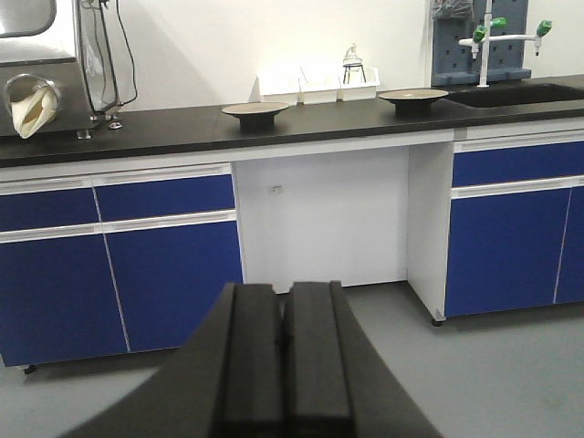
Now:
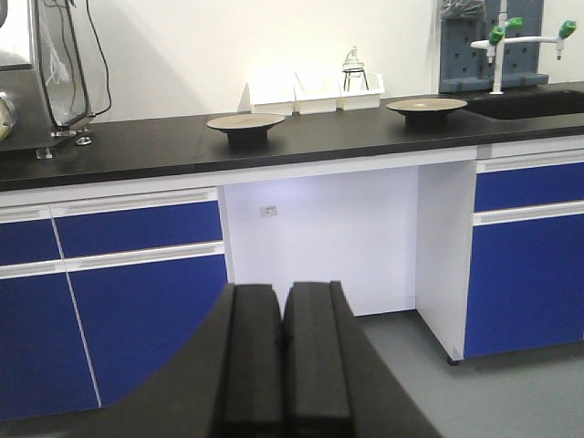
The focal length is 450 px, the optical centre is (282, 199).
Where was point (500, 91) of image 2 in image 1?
[486, 84]
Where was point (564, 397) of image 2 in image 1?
[533, 352]
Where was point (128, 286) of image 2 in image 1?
[154, 247]
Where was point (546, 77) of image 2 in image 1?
[529, 71]
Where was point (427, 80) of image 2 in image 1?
[420, 75]
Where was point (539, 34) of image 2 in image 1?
[524, 32]
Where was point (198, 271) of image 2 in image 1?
[214, 235]
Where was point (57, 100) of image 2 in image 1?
[93, 90]
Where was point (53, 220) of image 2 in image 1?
[93, 188]
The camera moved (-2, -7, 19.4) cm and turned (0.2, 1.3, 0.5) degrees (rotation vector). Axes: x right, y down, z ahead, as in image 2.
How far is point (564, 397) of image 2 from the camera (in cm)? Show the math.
Match in image 1: (533, 352)
Lens distortion: small
Corrected for the turn = (533, 352) rotated by (-0.2, -1.3, -0.5) degrees = (521, 350)
Shift in y = 350 - 397 = -47 px
Pixels from centre = 350 - 199 = 151 px
Depth = (focal length × move down - pixels from centre × move ahead) / shift = (450 × (-7) - 151 × 19.4) / (-47) = (-3150 - 2929.4) / (-47) = -6079.4 / (-47) = 129.3 cm
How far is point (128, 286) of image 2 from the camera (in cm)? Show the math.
Match in image 1: (154, 247)
Lens distortion: small
Corrected for the turn = (154, 247) rotated by (-0.2, -1.3, -0.5) degrees = (143, 250)
Shift in y = 250 - 286 = -36 px
Pixels from centre = 250 - 199 = 51 px
Depth = (focal length × move down - pixels from centre × move ahead) / shift = (450 × (-7) - 51 × 19.4) / (-36) = (-3150 - 989.4) / (-36) = -4139.4 / (-36) = 115.0 cm
